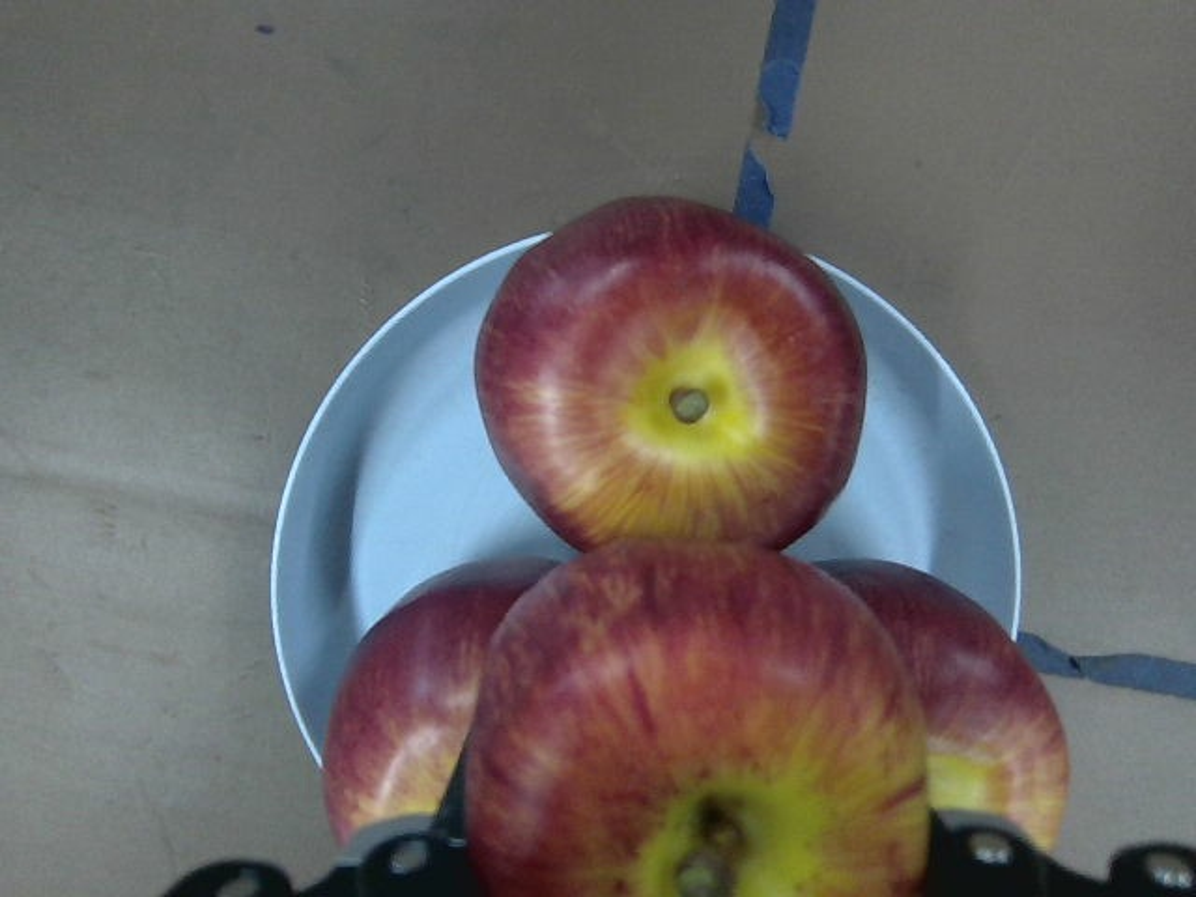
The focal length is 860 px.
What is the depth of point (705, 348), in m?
0.151
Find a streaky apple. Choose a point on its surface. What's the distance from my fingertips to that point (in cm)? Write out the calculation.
Where the fingertips would meet: pixel (667, 767), depth: about 16.0 cm
Streaky apple: pixel (699, 714), depth: about 11.0 cm
Ahead = object depth - fingertip depth = 11.0 - 16.0 = -5.0 cm
Right of the fingertips: about 0.1 cm
Down from the fingertips: about -2.5 cm
Distance = sqrt(ahead^2 + right^2 + down^2) = sqrt((-5.0)^2 + 0.1^2 + (-2.5)^2) = 5.6 cm
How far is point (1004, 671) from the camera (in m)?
0.165
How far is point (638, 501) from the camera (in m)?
0.153
